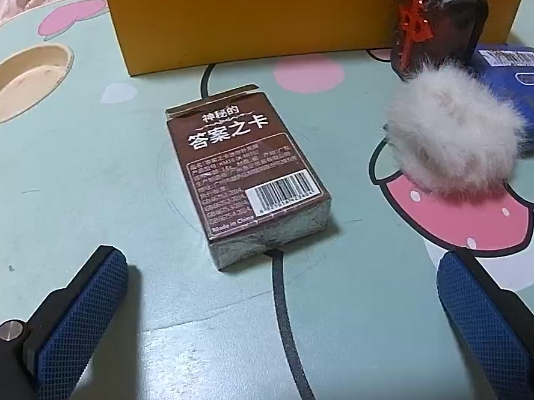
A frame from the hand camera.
- To crop away whatever lies beyond the brown card pack at pixel (248,177), on the side opposite the white fluffy ball at pixel (452,131), which edge of the image would you trim, left or right?
- left
- Which side edge, right or left, would the white fluffy ball at pixel (452,131) leave the frame through if it took the shortest horizontal path out?
- right
- If you cut the photo in half but wanted to keep the flat blue tin at pixel (530,99), which half would you keep, right or left?
- right
